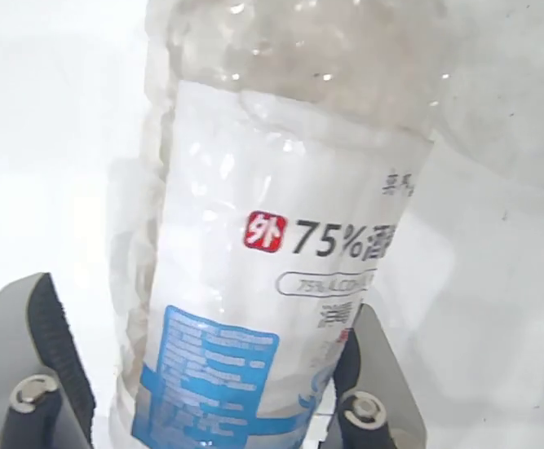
Input: Farther one, the surface at column 537, row 445 or the surface at column 65, row 26?
(a) the surface at column 65, row 26 (b) the surface at column 537, row 445
Output: (b)
Input: Tell me how far into the scene the surface at column 81, row 200 sits, measured from the camera.
(a) 230 millimeters (b) 135 millimeters
Output: (b)
Input: How far does the camera sit from the surface at column 510, row 325?
(a) 164 millimeters (b) 63 millimeters (c) 102 millimeters
Output: (a)
Input: At what distance from the camera does the surface at column 488, row 32 appear?
(a) 75 millimeters (b) 132 millimeters
Output: (b)
Input: what's the real distance the surface at column 510, row 325 to the surface at column 488, row 32
(a) 155 millimeters (b) 105 millimeters (c) 71 millimeters (d) 228 millimeters
Output: (b)
